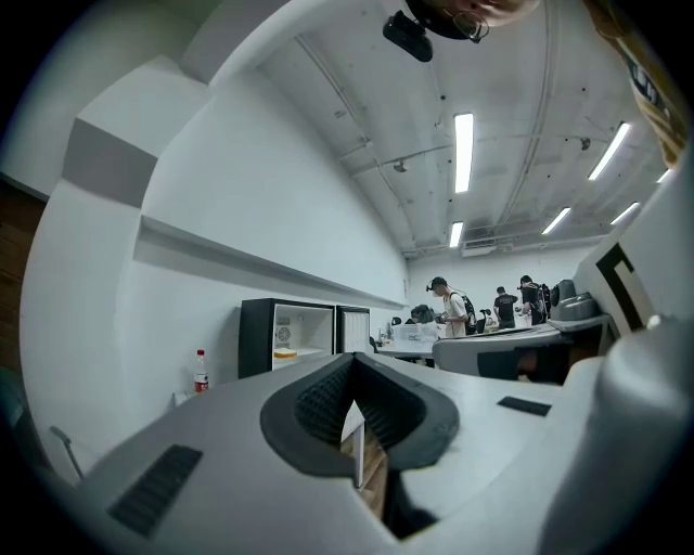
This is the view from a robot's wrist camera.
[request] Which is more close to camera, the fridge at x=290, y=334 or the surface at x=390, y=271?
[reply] The fridge at x=290, y=334
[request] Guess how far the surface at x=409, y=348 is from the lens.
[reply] 1.80 m
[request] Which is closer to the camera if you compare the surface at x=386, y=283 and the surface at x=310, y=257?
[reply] The surface at x=310, y=257
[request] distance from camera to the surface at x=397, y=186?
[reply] 2.46 m
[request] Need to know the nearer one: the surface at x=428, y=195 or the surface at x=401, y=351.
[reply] The surface at x=401, y=351
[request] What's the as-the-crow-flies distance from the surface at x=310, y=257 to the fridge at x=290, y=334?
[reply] 0.56 m
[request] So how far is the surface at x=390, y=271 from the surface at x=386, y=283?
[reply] 0.42 m
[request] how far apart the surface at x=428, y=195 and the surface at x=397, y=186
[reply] 0.65 m
